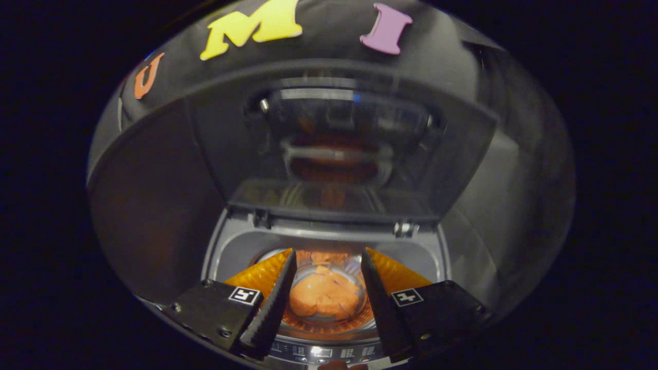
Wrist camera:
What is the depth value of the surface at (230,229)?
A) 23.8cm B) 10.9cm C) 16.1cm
A) 23.8cm
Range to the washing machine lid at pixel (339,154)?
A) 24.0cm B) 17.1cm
B) 17.1cm
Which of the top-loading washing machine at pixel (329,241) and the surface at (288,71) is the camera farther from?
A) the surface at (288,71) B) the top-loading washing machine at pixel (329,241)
B) the top-loading washing machine at pixel (329,241)
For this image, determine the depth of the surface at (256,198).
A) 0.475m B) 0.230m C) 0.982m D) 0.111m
B) 0.230m
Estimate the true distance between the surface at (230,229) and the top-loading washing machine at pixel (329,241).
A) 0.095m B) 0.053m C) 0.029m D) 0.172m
D) 0.172m
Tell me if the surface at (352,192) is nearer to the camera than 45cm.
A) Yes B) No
A) Yes
